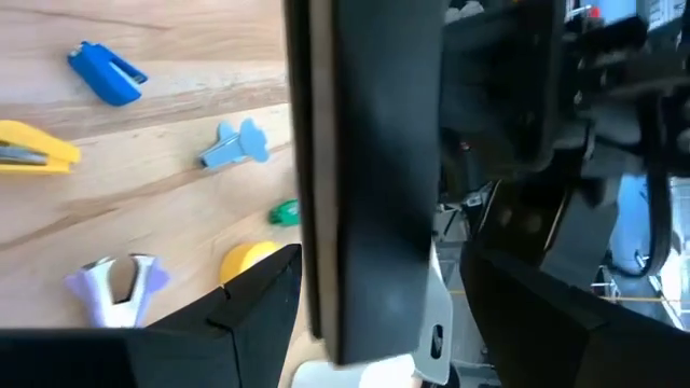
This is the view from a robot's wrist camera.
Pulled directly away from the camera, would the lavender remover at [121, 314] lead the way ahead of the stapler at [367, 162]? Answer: yes
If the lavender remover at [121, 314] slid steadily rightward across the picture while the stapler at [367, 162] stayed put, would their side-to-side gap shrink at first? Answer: yes
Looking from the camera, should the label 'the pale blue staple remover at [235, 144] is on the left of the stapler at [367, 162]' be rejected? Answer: no
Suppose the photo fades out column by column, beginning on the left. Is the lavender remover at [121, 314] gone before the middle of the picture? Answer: yes
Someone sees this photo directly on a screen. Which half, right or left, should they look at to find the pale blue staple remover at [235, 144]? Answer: left
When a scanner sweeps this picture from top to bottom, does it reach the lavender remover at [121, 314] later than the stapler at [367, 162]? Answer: yes
